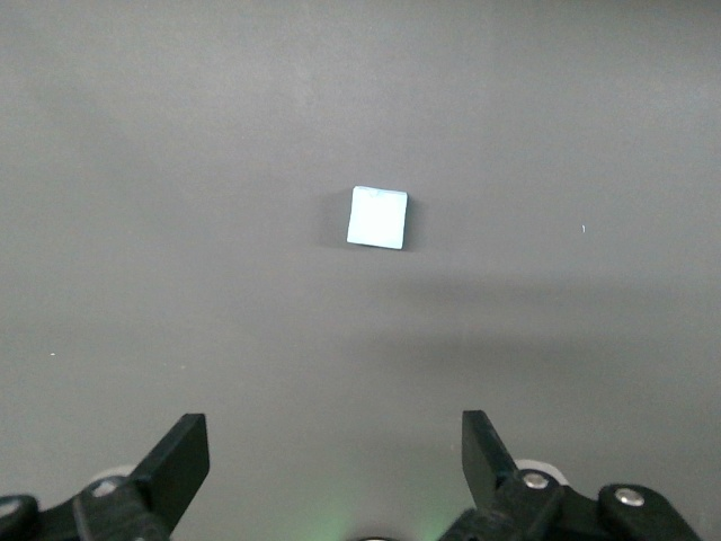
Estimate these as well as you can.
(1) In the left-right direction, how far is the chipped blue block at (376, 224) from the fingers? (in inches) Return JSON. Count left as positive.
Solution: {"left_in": -1.0}
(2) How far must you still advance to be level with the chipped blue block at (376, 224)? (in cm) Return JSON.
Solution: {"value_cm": 35.7}
